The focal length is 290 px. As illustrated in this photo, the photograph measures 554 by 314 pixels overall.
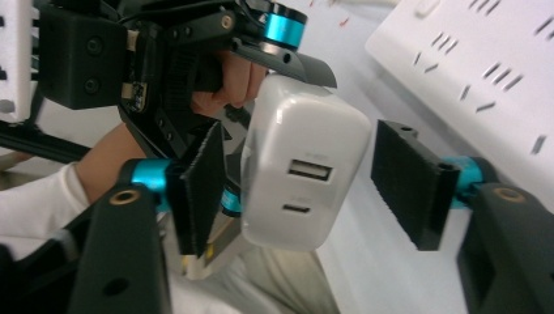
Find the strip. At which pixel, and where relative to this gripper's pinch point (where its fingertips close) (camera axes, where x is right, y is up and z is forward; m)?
(477, 72), offset (0.092, 0.049, 0.029)

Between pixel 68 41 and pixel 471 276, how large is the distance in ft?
0.592

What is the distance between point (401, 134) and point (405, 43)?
0.395 feet

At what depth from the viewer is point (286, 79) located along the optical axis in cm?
11.0

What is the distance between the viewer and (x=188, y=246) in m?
0.080

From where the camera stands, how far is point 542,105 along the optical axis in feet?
0.380

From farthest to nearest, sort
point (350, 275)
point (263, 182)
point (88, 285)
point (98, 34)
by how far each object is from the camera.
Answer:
1. point (350, 275)
2. point (98, 34)
3. point (263, 182)
4. point (88, 285)

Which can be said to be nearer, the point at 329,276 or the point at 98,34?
the point at 98,34

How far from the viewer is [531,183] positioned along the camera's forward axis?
4.34 inches

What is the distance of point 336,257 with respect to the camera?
20.6 cm

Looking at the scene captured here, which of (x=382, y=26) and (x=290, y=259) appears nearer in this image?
(x=382, y=26)

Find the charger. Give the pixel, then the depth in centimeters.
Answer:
(302, 162), 10.4 centimeters

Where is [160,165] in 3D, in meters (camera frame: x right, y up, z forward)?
(-0.034, -0.003, 0.082)

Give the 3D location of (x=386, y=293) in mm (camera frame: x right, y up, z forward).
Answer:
(65, -82, 169)

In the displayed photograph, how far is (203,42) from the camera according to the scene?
0.134 m

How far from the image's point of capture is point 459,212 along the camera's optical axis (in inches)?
5.99

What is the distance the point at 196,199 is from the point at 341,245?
15.3cm

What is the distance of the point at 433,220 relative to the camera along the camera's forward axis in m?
0.080

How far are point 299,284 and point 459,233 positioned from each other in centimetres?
30.8
